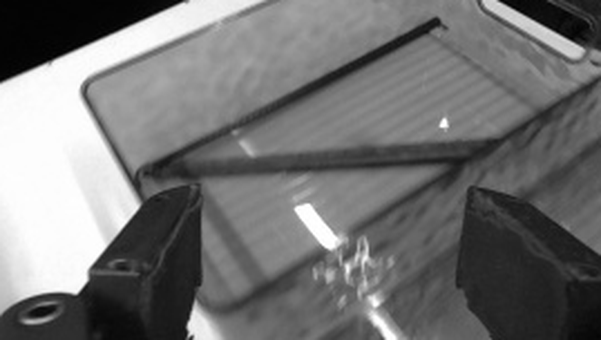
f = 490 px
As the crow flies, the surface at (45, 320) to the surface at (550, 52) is 12.7 in.
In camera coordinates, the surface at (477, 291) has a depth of 3.7 in.
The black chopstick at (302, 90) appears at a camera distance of 13.4 in.
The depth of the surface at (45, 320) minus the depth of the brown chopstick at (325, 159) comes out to -9.3 in.
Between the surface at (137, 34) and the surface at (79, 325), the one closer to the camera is the surface at (79, 325).
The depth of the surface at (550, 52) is 12.1 in.
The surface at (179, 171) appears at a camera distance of 11.7 in.
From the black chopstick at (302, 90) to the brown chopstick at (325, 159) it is 2.6 in.
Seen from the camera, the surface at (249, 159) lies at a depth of 11.8 in.
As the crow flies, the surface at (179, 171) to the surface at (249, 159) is 1.7 in.
